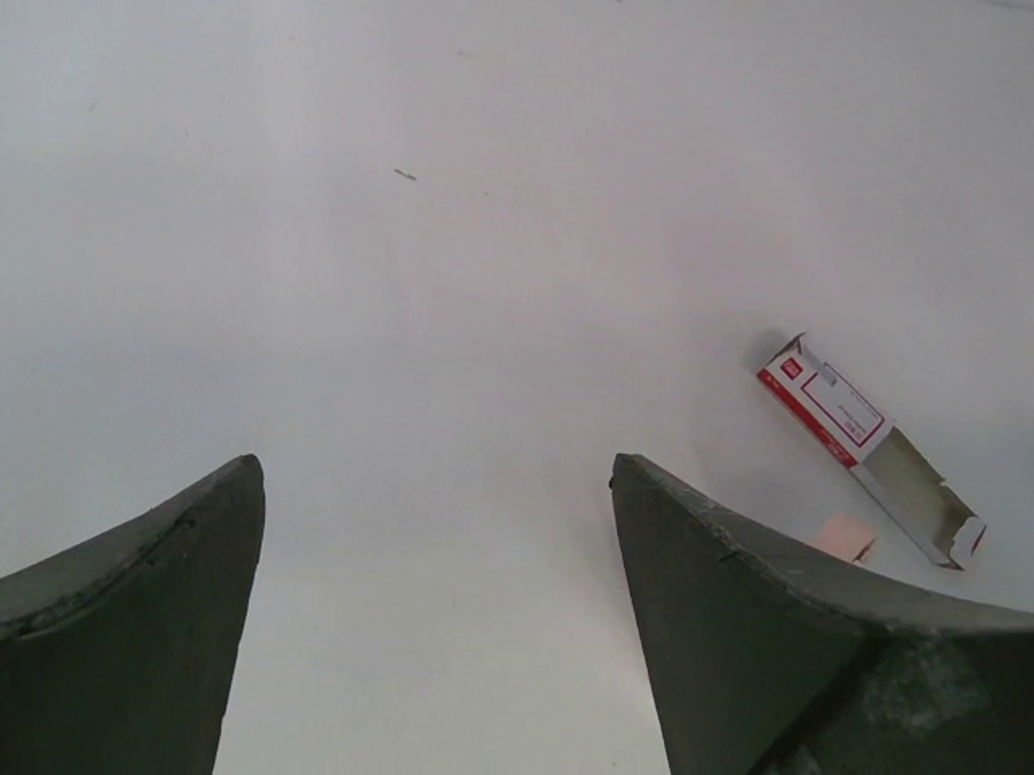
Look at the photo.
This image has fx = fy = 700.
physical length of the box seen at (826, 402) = 0.14 m
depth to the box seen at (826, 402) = 0.36 m
